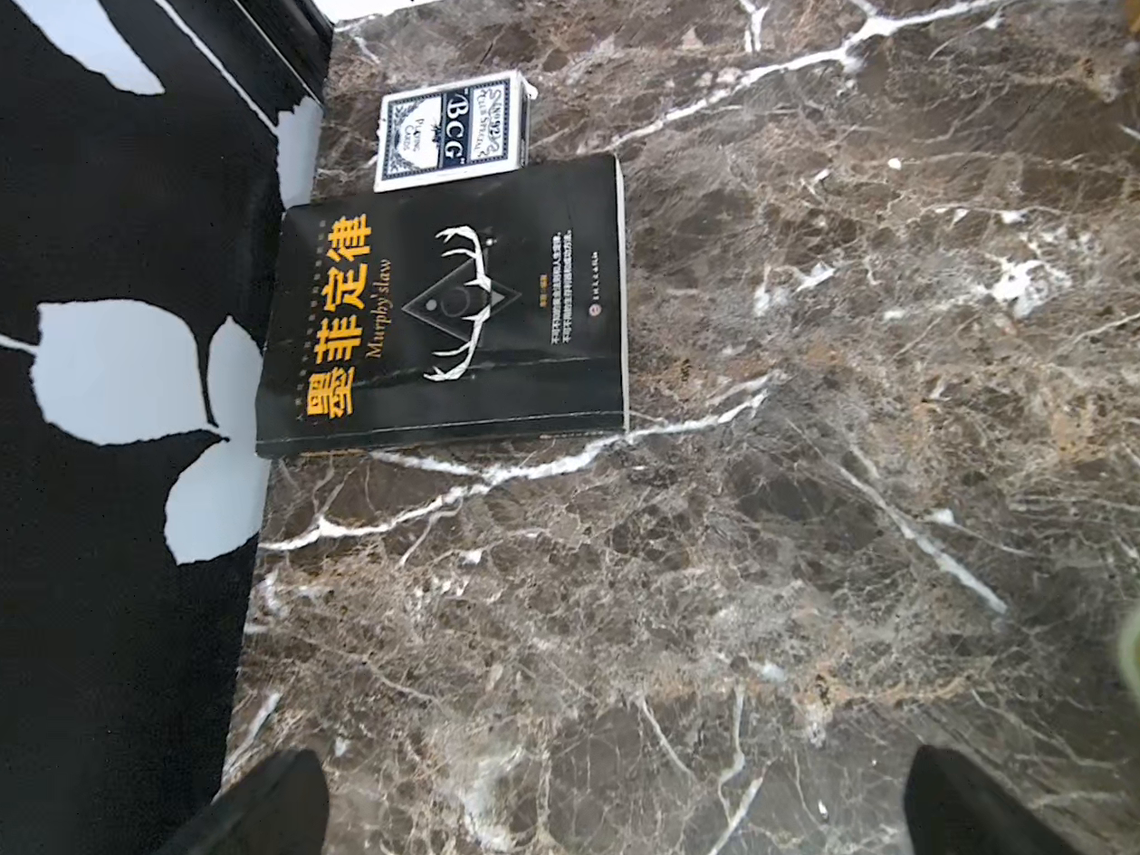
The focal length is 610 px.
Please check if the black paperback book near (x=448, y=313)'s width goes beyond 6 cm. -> Yes
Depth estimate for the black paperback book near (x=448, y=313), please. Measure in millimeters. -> 332 mm
